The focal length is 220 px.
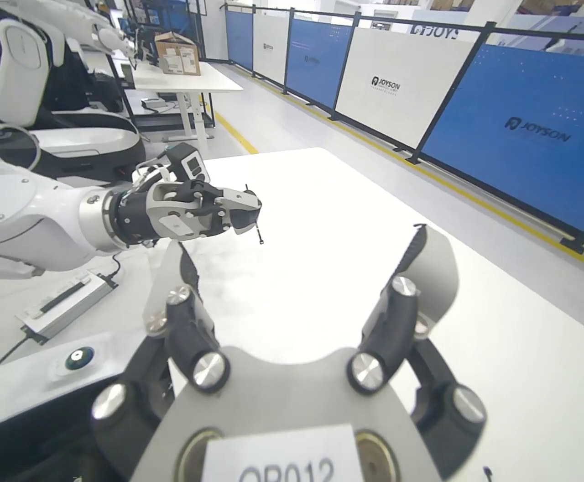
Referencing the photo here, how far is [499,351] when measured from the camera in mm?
298

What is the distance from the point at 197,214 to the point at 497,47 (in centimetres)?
256.0

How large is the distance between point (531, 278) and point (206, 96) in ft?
11.386

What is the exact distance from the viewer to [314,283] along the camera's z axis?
0.337 meters

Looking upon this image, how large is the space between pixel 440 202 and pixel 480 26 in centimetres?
154.6

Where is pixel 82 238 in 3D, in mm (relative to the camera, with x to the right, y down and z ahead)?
(-222, 8, 211)

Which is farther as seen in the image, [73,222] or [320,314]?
[320,314]

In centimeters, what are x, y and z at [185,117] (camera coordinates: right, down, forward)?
(-104.9, -109.5, 196.5)

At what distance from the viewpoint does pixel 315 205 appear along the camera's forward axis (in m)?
0.486

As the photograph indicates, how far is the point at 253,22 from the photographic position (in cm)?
366.5

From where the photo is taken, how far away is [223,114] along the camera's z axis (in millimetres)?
2642

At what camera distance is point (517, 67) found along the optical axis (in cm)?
152.9

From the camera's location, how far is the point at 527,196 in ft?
5.595

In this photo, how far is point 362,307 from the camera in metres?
0.318

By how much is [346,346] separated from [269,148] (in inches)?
85.11

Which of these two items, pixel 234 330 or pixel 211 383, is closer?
pixel 211 383

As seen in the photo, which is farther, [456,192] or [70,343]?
[456,192]

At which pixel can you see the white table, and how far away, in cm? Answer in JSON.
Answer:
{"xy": [346, 201], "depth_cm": 51.7}

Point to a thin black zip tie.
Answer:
(261,240)
